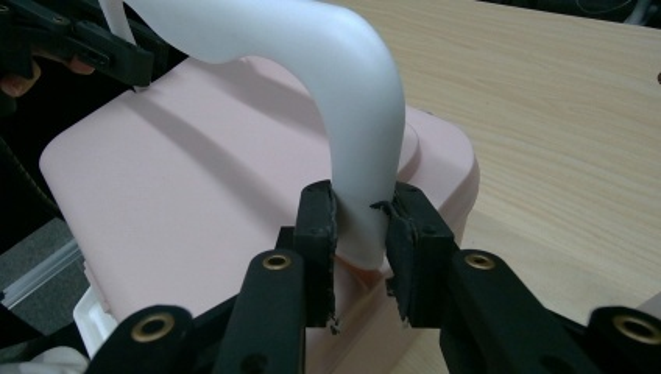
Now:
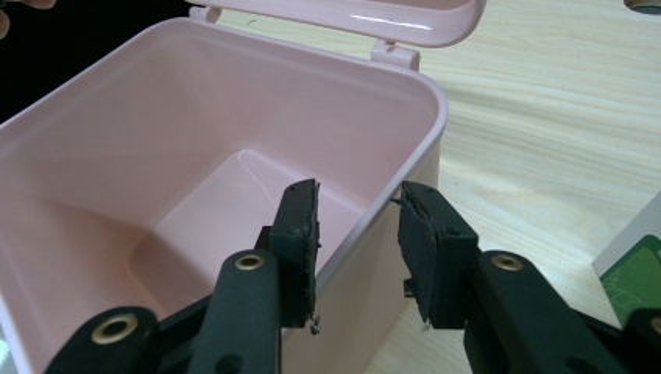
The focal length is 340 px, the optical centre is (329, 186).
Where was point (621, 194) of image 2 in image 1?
[626, 275]
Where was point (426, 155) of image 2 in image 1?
moved
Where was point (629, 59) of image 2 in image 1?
[653, 139]
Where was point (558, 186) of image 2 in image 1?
[567, 258]
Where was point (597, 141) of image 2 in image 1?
[611, 219]
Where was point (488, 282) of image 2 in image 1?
on the gripper
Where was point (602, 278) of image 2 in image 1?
hidden
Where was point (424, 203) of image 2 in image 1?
on the gripper
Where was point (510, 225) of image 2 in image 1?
hidden
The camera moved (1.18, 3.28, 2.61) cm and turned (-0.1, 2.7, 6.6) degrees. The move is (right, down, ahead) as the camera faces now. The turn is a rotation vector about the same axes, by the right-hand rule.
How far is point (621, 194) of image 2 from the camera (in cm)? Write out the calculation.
Match in image 1: (626, 275)
Lens distortion: small
With the camera's turn undone = (626, 275) rotated by (0.1, -2.7, -6.6) degrees = (607, 238)
Shift in y = 238 - 194 = 44 px
Pixels from centre = 238 - 186 = 52 px
Depth = (focal length * move down - pixels from centre * move ahead) / shift = (340 * 3.28 - 52 * 2.61) / 44 = (1115.2 - 135.72) / 44 = 979.48 / 44 = 22.3 cm
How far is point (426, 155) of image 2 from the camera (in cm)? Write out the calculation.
Match in image 1: it moved, so can't triangulate
Depth by eye: about 10.0 cm
